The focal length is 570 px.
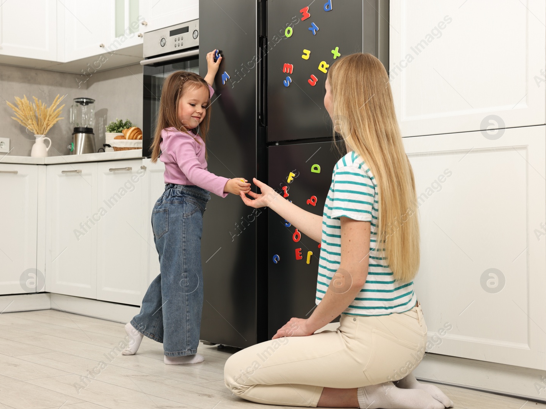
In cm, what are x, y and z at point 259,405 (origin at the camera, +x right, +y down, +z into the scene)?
(-4, 58, 164)

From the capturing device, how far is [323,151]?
2.08m

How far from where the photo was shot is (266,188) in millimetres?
1829

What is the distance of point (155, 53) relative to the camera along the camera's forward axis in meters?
2.79

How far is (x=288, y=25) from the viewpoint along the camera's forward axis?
219 cm

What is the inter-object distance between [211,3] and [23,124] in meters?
2.02

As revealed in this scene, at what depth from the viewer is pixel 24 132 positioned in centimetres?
397

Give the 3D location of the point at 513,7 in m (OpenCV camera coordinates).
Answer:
(0.74, -0.61, 1.79)

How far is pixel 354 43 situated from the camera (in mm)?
1992

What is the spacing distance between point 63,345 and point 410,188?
1716mm

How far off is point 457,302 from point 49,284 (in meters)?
2.56

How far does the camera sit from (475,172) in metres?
1.86

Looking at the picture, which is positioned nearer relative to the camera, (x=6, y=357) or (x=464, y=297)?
(x=464, y=297)

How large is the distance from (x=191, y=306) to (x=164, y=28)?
1.40 metres

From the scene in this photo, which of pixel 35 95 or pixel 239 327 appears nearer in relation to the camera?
pixel 239 327

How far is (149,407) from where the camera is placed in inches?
63.1

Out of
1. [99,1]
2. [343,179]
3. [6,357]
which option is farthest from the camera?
[99,1]

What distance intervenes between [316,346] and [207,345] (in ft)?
3.60

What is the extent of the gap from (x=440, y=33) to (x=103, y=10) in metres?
2.28

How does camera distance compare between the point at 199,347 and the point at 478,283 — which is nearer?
the point at 478,283

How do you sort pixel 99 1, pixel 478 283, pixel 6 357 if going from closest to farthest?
pixel 478 283, pixel 6 357, pixel 99 1

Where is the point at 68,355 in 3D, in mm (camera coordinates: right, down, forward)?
(-817, 605, 2279)

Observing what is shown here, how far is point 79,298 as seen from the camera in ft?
11.1
